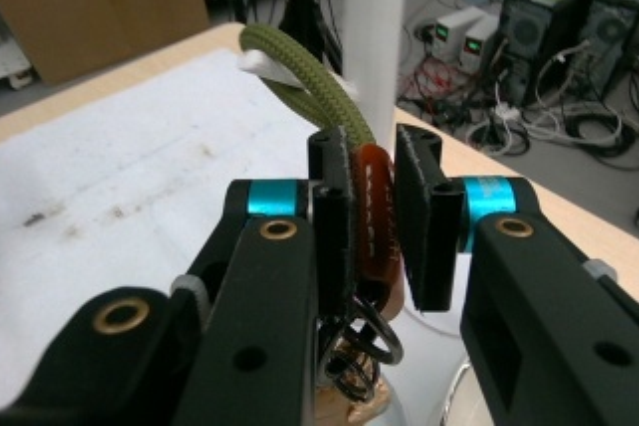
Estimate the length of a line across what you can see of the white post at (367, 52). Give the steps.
True size ≈ 2.0 cm
Edge pixels: (343, 52), (399, 52)
Size in pixels = 399 − 343 = 56 px
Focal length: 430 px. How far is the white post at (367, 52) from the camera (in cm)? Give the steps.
Distance from the camera = focal length × true size / size in pixels = 430 × 2.0 / 56 = 15.4 cm
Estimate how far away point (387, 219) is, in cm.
11.0
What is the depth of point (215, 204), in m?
0.378
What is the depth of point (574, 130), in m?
1.436
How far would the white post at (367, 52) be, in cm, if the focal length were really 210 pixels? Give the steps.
Distance from the camera = focal length × true size / size in pixels = 210 × 2.0 / 56 = 7.5 cm
